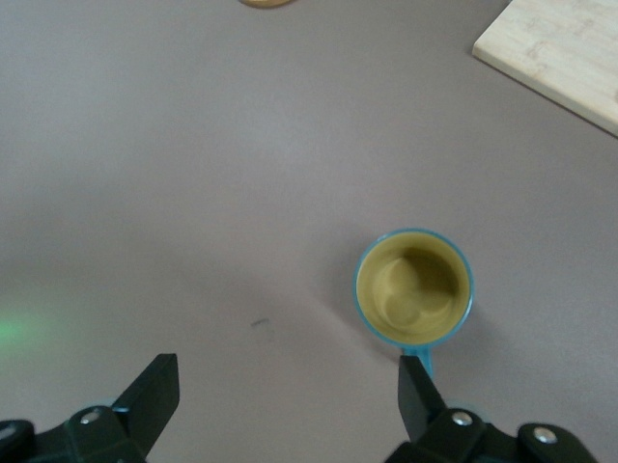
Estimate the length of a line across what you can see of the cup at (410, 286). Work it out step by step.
True size ≈ 8.1 cm
Endpoints: (364, 252), (461, 323)
Apparent size = √((461 − 364)² + (323 − 252)²) = 120 px
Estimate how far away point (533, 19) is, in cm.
35.7
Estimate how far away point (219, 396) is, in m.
0.378
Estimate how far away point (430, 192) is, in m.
0.365
